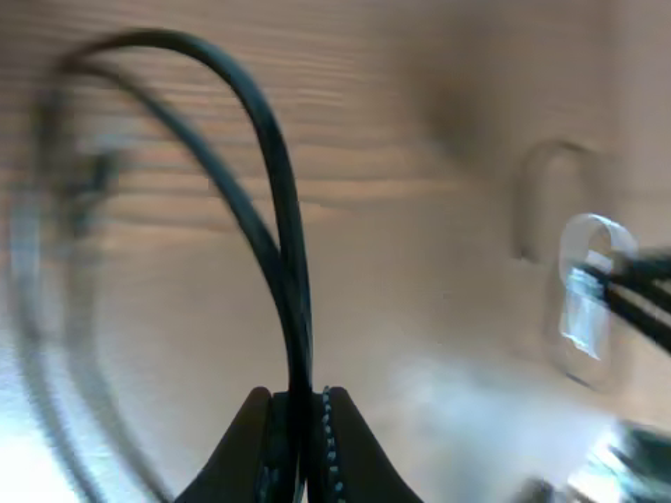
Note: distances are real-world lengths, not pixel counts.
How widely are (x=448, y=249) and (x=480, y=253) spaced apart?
0.057m

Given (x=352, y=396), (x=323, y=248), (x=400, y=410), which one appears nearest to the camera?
(x=323, y=248)

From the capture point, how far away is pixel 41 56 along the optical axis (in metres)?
0.202

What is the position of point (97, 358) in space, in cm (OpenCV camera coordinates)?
(-12.3, 5.5, 22.4)

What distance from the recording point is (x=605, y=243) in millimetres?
715

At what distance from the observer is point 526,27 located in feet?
1.719

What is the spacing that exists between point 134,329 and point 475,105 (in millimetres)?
379

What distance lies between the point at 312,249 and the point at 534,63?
15.49 inches

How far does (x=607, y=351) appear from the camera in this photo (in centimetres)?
73.0

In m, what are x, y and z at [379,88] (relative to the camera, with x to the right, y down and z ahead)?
(0.034, -0.129, 0.362)

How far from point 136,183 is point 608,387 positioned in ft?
2.549

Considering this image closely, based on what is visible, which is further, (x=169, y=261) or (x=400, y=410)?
(x=400, y=410)

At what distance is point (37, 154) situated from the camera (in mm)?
203

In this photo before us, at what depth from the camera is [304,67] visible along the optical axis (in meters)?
0.310

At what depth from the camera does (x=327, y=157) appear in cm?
32.8

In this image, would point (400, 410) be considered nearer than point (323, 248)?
No

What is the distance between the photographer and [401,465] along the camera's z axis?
39.7 cm

